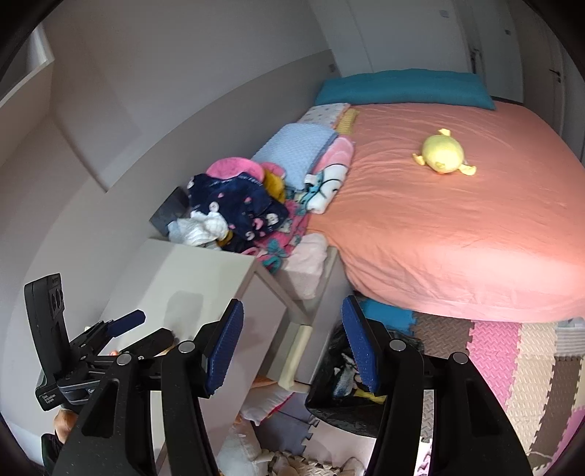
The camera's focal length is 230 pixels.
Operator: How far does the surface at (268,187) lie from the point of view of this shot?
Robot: 67.2 centimetres
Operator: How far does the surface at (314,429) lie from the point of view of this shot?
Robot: 71.0 centimetres
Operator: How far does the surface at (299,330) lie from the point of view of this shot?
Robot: 60.2 centimetres
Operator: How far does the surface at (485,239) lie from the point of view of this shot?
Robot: 49.4 centimetres
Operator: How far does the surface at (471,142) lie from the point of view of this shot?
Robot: 74.4 centimetres
